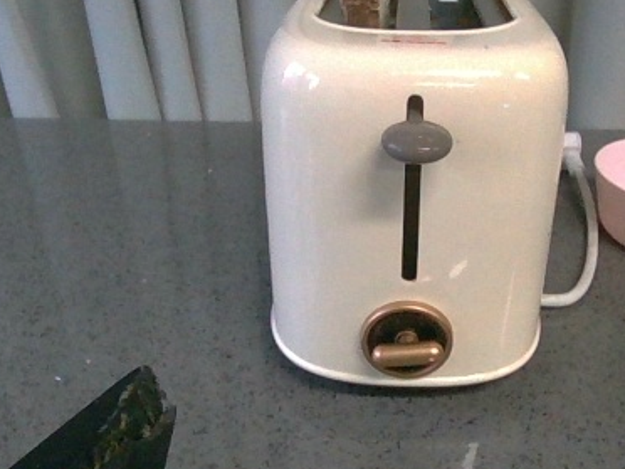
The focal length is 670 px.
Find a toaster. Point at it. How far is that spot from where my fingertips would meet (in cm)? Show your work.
Where the fingertips would meet: pixel (434, 376), depth: about 10.2 cm
Toaster: pixel (412, 133), depth: about 22.4 cm
Forward = object depth - fingertip depth = 22.4 - 10.2 = 12.2 cm
Right of the fingertips: about 0.3 cm
Down from the fingertips: about -5.5 cm
Total distance = sqrt(forward^2 + right^2 + down^2) = sqrt(12.2^2 + 0.3^2 + (-5.5)^2) = 13.4 cm
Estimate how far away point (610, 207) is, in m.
0.429
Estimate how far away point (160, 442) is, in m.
0.095
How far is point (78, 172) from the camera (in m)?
0.538
